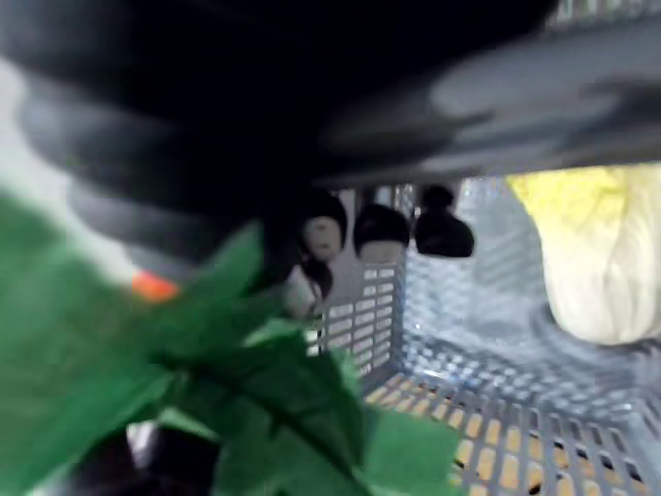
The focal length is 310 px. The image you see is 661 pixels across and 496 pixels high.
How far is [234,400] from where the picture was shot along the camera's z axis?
0.089 meters

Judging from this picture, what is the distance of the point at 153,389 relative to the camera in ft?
0.281

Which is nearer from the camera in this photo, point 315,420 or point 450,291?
point 315,420

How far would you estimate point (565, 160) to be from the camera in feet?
0.161

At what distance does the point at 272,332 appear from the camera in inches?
4.14

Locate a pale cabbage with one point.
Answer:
(589, 259)

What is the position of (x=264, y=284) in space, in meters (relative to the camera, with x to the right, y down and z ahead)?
(-0.014, 0.006, 0.077)

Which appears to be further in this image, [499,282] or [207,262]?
[499,282]

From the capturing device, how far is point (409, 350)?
32.4 cm

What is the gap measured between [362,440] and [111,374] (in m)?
0.078

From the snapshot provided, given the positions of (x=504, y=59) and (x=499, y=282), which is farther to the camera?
(x=499, y=282)

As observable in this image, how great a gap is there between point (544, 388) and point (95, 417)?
1.034ft

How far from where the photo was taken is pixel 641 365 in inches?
9.00

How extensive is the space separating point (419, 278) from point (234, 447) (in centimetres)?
26.1

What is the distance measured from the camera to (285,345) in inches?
4.06

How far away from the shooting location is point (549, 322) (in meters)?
0.259

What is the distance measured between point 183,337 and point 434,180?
0.250 feet

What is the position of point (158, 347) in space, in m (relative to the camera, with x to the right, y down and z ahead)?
(-0.046, 0.025, 0.087)
